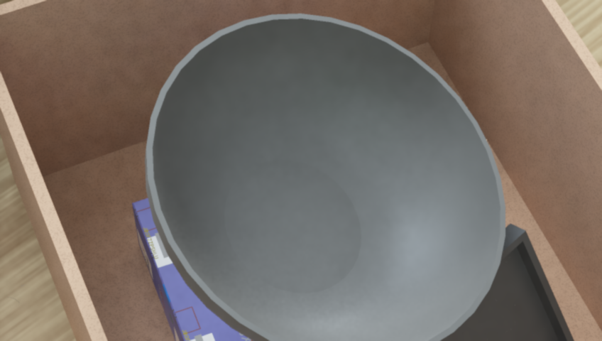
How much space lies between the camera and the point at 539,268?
746mm

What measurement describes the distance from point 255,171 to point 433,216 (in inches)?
3.86

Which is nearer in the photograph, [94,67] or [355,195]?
[355,195]

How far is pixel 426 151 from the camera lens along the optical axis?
756mm

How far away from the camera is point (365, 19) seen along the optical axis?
0.907m

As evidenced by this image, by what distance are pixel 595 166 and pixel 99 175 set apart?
1.040 feet

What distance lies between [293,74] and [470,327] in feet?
0.538

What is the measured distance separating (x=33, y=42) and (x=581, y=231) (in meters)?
0.336

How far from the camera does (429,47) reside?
959 millimetres

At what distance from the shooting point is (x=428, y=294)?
72.2 cm

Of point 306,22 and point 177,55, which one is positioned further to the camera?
point 177,55

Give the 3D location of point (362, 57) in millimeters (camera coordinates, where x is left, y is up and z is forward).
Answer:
(-33, 60, 750)

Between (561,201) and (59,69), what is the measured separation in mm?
307

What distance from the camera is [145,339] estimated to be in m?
0.841

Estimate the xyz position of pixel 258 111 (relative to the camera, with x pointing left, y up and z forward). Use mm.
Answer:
(23, 31, 749)

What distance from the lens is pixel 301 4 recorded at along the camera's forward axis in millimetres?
864

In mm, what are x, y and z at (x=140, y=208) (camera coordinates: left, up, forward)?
(94, -22, 828)

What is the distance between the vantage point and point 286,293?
71.7cm

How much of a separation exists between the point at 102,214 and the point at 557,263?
287 mm

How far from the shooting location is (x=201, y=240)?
2.327 feet

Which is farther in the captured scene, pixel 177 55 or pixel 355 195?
pixel 177 55
